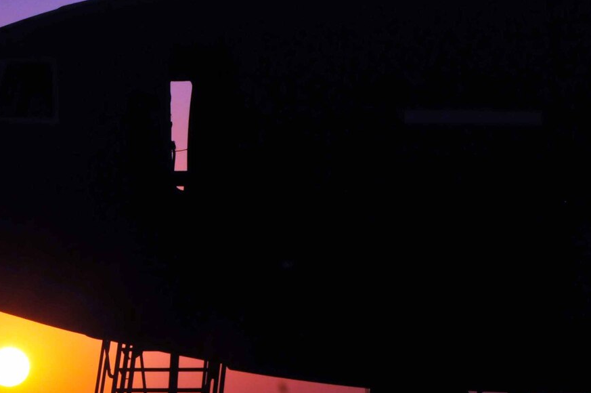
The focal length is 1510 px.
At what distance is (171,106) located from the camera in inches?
609

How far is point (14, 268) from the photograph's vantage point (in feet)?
53.1

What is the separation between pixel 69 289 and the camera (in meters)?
16.5

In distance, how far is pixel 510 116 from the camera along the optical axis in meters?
14.8

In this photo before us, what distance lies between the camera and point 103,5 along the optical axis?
16504 mm

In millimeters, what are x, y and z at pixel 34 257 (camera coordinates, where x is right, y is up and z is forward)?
(-2779, -653, 16040)

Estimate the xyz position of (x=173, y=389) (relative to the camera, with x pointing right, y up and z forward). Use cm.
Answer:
(-176, -279, 2167)

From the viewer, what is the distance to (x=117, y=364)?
70.7 feet

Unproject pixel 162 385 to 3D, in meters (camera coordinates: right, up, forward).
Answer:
(-1.95, -2.76, 21.94)

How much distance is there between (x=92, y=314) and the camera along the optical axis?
17.3 meters

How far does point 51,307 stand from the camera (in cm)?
1715

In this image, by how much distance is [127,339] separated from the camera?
18.3m
